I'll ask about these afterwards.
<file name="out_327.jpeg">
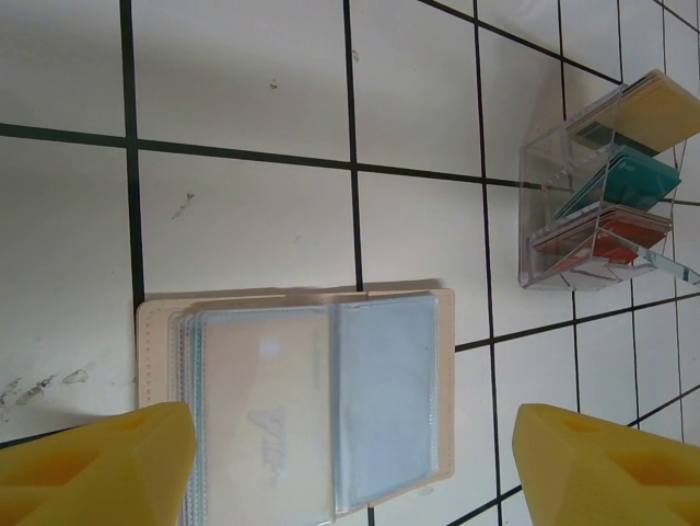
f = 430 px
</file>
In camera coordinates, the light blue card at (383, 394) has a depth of 8.1 inches.
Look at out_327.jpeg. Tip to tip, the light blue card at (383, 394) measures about 3.8 inches.
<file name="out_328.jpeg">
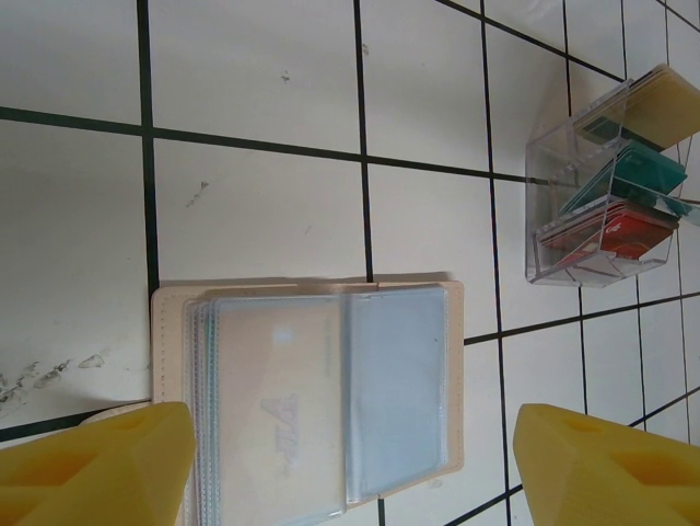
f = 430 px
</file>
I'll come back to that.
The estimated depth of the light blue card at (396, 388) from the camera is 8.2 inches.
